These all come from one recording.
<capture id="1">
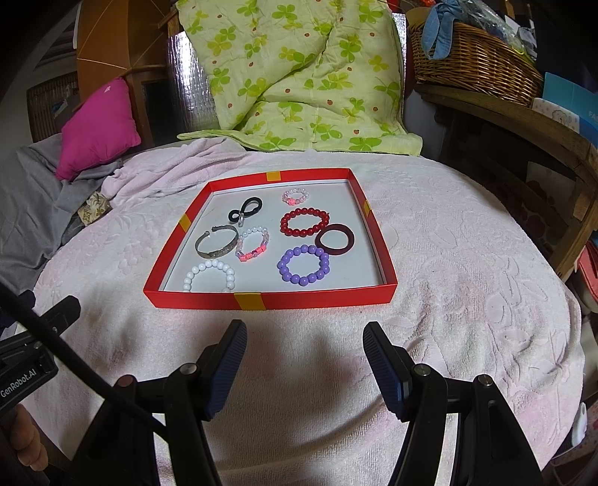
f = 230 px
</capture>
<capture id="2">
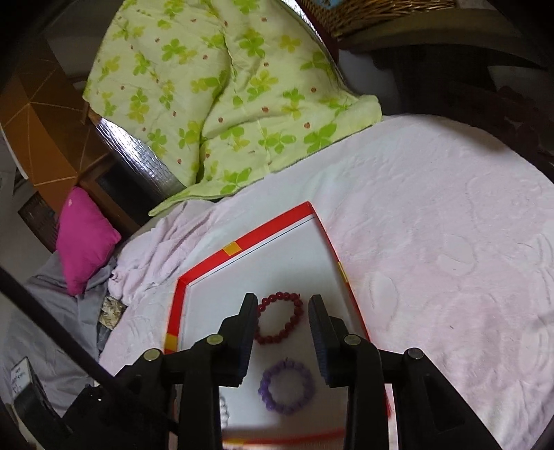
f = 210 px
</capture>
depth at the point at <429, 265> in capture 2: 17.8 cm.
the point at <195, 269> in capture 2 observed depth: 34.4 cm.
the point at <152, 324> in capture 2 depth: 36.8 cm.
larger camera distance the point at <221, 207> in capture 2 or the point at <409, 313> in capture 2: The point at <221, 207> in capture 2.
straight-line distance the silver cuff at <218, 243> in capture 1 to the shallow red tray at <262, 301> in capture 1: 13.3 cm.
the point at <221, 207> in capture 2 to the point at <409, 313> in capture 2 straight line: 48.4 cm.
